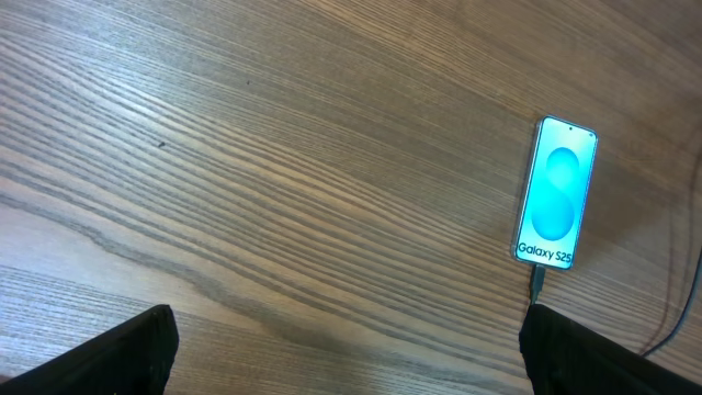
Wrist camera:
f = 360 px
**Question:** How far apart sideways are the gripper tips and the phone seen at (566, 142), and in what direction?
**Answer:** right: 21.5 cm

**Question:** What's the along-axis gap between the gripper tips and the phone?
**Answer:** 27.3 cm

